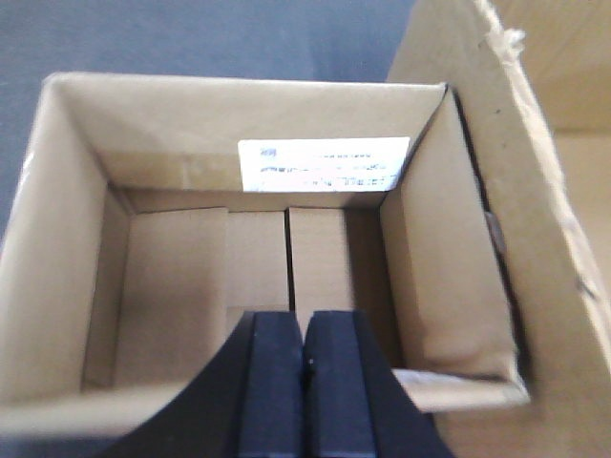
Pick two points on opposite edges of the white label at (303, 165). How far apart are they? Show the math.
True size ≈ 10.2 cm
Edges: (241, 167), (404, 164)
Size in pixels = √((404 - 241)² + (167 - 164)²) = 163 px
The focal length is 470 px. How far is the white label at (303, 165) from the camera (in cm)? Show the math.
Distance from the camera = focal length × true size / size in pixels = 470 × 10.2 / 163 = 29.4 cm
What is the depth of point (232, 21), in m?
0.494
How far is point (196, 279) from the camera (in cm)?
32.7
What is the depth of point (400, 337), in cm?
32.1
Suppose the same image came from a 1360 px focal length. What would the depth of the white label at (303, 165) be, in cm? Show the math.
Distance from the camera = focal length × true size / size in pixels = 1360 × 10.2 / 163 = 85.1 cm
